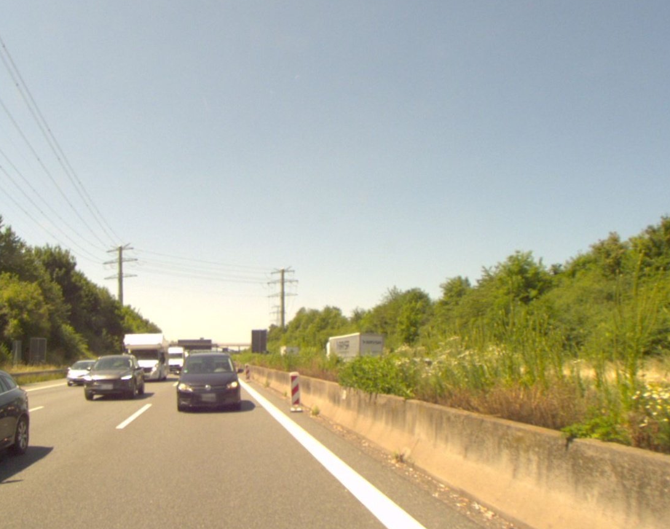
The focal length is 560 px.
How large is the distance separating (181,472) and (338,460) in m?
2.43

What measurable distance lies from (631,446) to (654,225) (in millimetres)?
43376

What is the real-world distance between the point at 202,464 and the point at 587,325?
38.6 m

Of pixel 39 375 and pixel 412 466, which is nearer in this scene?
pixel 412 466

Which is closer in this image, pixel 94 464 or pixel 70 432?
pixel 94 464

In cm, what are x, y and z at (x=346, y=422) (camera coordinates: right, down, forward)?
(15, 314, 1106)

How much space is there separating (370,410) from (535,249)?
54.5m

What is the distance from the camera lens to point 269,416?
14192 mm

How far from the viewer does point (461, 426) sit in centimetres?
619

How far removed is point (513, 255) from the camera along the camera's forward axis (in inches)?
2419

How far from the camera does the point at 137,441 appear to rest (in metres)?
9.82

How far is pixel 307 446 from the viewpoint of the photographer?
962 centimetres

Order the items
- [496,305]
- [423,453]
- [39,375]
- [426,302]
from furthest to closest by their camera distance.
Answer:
[426,302]
[496,305]
[39,375]
[423,453]

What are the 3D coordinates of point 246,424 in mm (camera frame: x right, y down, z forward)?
(-2127, 3747, 12690)

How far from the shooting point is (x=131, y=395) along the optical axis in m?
18.8

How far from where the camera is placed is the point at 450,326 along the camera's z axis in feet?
216

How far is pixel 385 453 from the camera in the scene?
8311 mm

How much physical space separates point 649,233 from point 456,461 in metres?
43.0

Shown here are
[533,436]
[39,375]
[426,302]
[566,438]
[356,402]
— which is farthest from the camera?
[426,302]

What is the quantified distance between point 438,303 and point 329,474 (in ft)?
238

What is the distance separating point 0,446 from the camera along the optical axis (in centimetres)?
672

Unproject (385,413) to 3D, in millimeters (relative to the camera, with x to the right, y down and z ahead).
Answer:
(717, 2359, 8914)

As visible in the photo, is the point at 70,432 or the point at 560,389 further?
the point at 70,432
